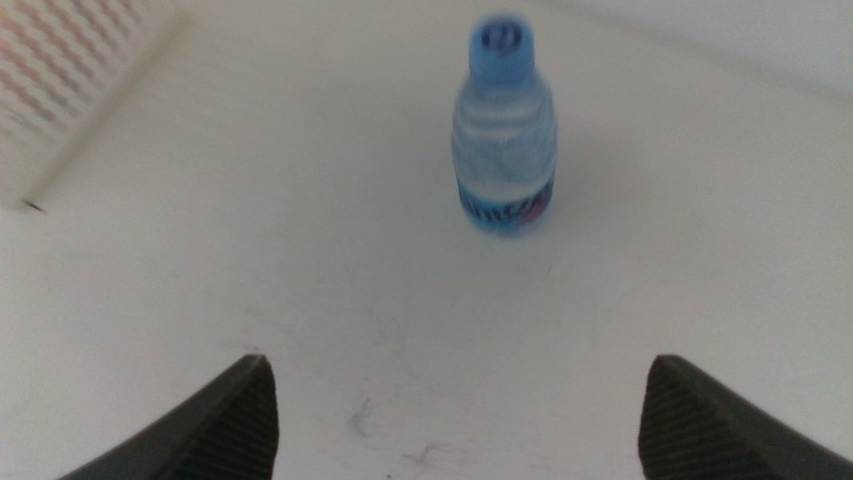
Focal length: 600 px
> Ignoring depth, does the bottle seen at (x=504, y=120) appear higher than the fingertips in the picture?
yes
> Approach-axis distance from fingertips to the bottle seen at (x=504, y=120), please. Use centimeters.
24 centimeters
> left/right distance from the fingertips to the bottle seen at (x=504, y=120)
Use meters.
0.04 meters to the right
